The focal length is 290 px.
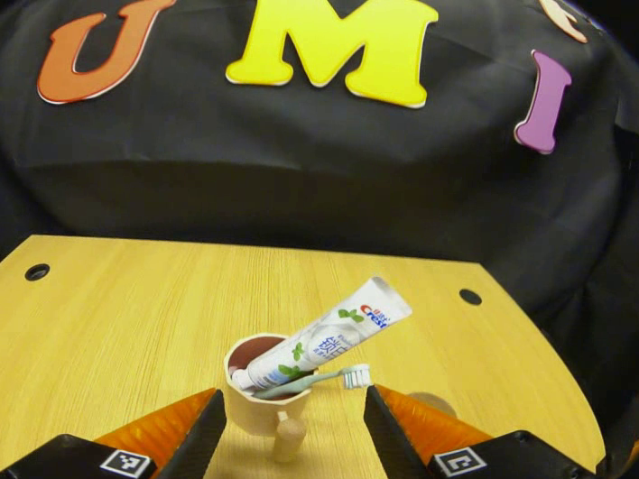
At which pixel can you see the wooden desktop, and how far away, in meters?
[105, 339], 0.264 meters

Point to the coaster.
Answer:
(437, 402)

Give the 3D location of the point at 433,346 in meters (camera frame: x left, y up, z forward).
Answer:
(-0.169, -0.171, 0.369)

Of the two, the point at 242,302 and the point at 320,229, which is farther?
the point at 320,229

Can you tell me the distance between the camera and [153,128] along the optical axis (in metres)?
0.40

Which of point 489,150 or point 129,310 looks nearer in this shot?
point 129,310

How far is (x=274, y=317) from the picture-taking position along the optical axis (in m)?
0.38

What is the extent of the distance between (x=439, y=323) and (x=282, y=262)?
300mm

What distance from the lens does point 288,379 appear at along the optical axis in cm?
17.6

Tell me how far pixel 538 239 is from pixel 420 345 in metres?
0.49

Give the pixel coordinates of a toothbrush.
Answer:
(357,377)

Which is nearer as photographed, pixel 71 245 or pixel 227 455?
pixel 227 455

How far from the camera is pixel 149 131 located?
0.40 meters

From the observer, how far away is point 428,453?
0.07 metres

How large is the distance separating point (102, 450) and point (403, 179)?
21.84 inches

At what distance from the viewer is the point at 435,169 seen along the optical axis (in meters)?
0.50

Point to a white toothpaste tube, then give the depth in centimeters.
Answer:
[328, 337], 16.5 centimeters

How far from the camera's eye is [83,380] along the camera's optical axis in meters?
0.20

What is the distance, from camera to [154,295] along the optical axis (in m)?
0.36

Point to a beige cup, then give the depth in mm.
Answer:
[258, 407], 169 mm

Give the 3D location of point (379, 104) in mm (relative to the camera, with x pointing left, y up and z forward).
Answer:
(-105, 266, 440)

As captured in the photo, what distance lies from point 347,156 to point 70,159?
52.2cm
